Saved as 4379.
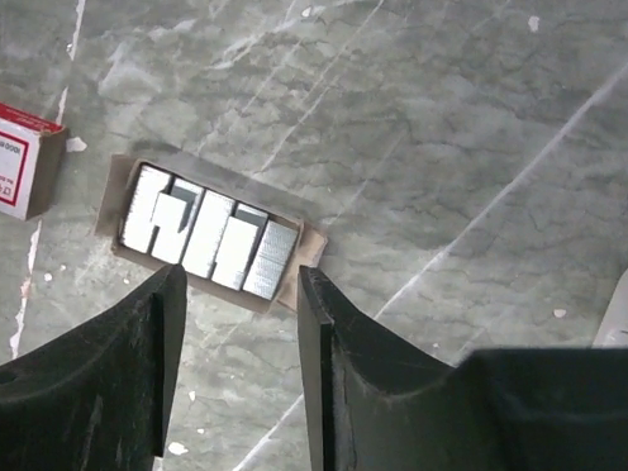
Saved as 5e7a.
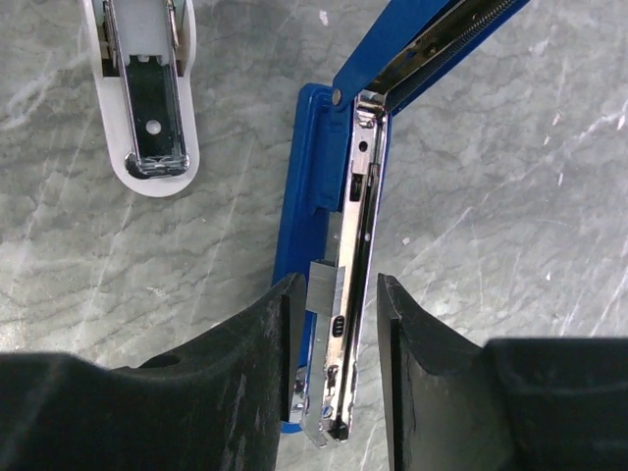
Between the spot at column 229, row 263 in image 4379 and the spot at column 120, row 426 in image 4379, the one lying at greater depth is the spot at column 229, row 263 in image 4379.
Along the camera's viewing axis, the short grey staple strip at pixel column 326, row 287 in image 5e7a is 16.2 centimeters out.
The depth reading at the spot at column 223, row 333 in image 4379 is 23.2 centimeters.
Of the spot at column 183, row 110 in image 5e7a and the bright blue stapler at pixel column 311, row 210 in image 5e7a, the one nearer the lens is the spot at column 183, row 110 in image 5e7a.
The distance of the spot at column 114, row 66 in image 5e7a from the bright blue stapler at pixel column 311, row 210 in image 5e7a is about 8.2 centimeters.
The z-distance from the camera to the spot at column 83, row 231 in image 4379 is 22.4 centimeters.
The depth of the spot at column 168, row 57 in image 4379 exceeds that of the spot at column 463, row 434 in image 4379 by 16.1 centimeters.
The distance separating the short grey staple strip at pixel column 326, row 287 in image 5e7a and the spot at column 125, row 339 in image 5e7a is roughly 7.5 centimeters.
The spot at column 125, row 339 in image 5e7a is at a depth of 16.2 centimeters.
